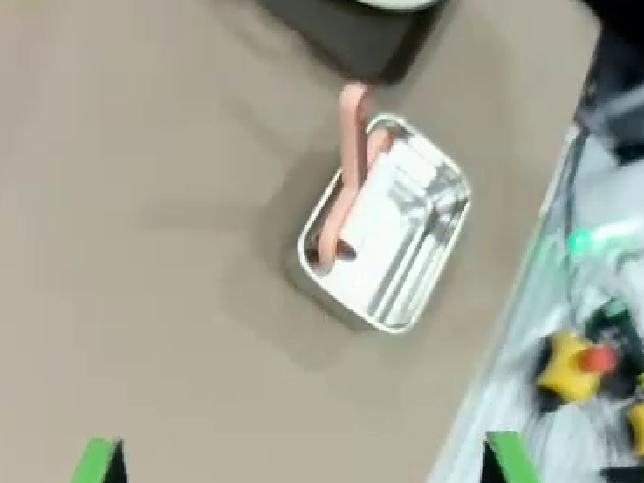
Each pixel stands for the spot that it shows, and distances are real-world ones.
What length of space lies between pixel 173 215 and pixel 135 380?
0.14m

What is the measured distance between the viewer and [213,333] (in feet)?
1.68

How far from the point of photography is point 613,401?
91.3 cm

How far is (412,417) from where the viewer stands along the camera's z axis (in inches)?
22.72

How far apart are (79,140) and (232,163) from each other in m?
0.14

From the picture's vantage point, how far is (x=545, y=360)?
87.0 cm

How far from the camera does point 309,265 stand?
534 mm

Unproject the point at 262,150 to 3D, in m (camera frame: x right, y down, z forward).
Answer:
(-0.054, -0.083, 0.575)

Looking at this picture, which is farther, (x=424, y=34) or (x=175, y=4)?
(x=424, y=34)

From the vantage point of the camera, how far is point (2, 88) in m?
0.48

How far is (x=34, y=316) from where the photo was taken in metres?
0.45

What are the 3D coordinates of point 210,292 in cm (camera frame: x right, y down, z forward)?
(-9.3, 4.2, 52.0)

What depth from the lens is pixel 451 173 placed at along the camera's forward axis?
0.61 meters

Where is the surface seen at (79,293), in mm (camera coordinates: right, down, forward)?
(-190, 40, 470)

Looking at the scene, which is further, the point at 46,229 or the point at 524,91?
the point at 524,91

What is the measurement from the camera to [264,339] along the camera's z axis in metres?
0.53

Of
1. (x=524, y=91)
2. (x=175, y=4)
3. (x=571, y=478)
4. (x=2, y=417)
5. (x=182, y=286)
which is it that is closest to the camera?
(x=2, y=417)

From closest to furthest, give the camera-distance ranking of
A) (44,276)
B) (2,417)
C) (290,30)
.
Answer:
(2,417)
(44,276)
(290,30)

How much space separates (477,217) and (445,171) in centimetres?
9.4

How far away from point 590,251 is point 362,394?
57.0 centimetres

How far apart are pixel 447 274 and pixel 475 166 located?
0.14 m

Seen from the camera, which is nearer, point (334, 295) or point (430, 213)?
point (334, 295)

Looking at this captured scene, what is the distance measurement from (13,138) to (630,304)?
94.4cm
